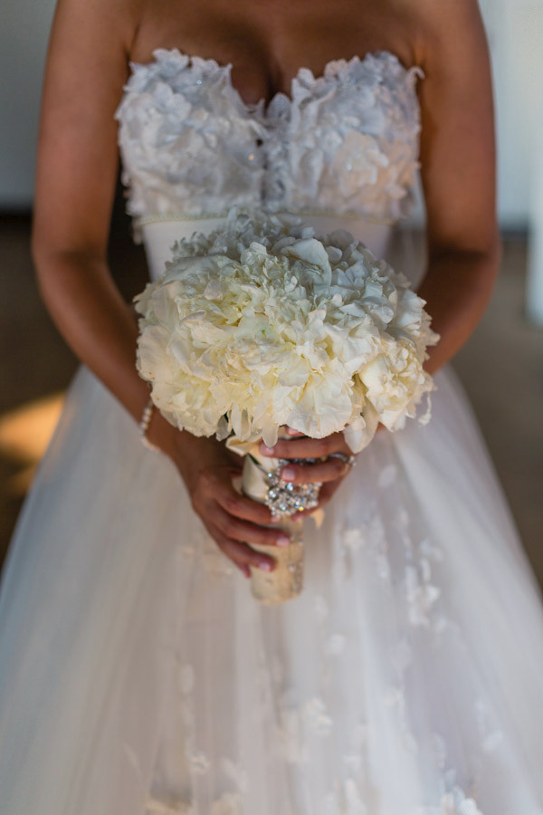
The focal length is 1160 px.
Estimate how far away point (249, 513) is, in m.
0.976
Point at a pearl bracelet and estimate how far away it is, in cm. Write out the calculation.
Pixel: (146, 426)
Opposite edges: (147, 449), (149, 398)
Apparent size = √((149 - 147)² + (449 - 398)²) = 51 px
Real size ≈ 4.7 cm
Distance = focal length × real size / apparent size = 1160 × 4.7 / 51 = 106.9 cm
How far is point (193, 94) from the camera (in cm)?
113.0
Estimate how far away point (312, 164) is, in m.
1.152
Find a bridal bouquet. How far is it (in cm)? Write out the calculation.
Pixel: (281, 352)
Opposite edges: (246, 211), (300, 589)
Apparent size = √((300 - 246)² + (589 - 211)²) = 382 px
Real size ≈ 27.4 cm
Distance = focal length × real size / apparent size = 1160 × 27.4 / 382 = 83.2 cm
